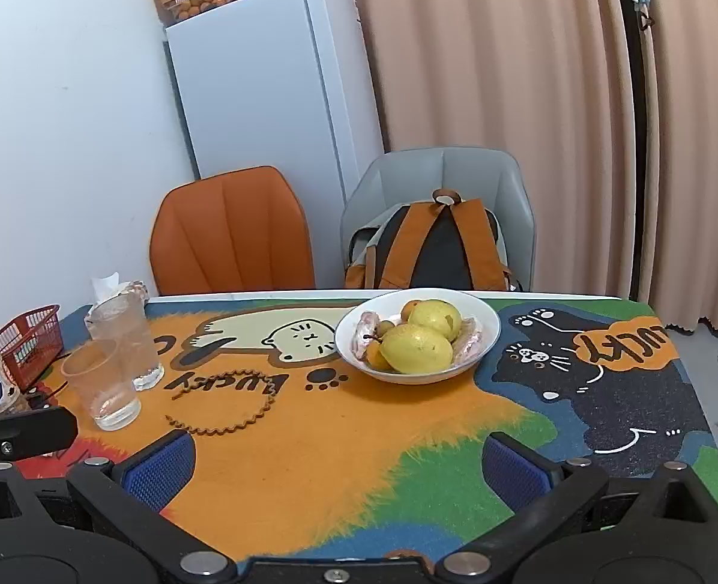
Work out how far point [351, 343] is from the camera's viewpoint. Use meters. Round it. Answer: 0.57 meters
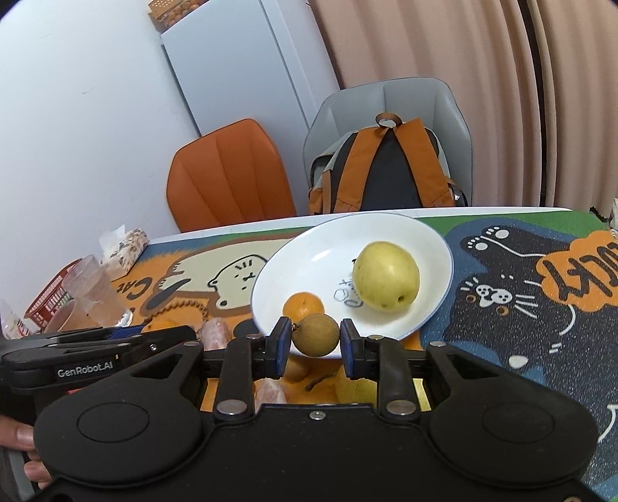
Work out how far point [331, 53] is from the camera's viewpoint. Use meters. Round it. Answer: 1.16 meters
